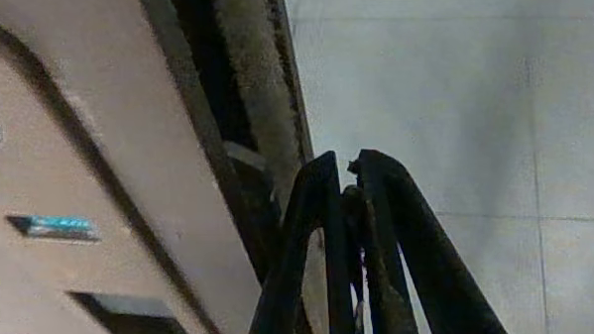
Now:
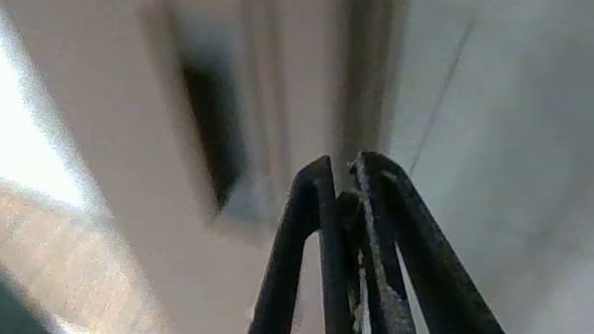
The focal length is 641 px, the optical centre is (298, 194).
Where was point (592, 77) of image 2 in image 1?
[414, 49]
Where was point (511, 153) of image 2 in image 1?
[355, 137]
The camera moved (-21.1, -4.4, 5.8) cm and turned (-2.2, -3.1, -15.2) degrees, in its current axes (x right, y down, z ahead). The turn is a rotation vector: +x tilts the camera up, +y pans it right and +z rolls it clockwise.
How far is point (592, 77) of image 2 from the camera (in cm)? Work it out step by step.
Match in image 1: (414, 49)
Lens distortion: small
With the camera's turn undone = (414, 49) rotated by (2.2, 3.1, 15.2) degrees = (489, 62)
Parallax in x = 489 - 592 = -103 px
Pixels from centre = 489 - 298 = 191 px
Depth = (focal length * move right - pixels from centre * move ahead) / parallax = (641 * (-21.1) - 191 * 5.8) / (-103) = (-13525.1 - 1107.8) / (-103) = -14632.9 / (-103) = 142.1 cm
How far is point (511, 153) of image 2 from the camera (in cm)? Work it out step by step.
Match in image 1: (355, 137)
Lens distortion: small
With the camera's turn undone = (355, 137) rotated by (2.2, 3.1, 15.2) degrees = (406, 134)
Parallax in x = 406 - 511 = -105 px
Pixels from centre = 406 - 298 = 108 px
Depth = (focal length * move right - pixels from centre * move ahead) / parallax = (641 * (-21.1) - 108 * 5.8) / (-105) = (-13525.1 - 626.4) / (-105) = -14151.5 / (-105) = 134.8 cm
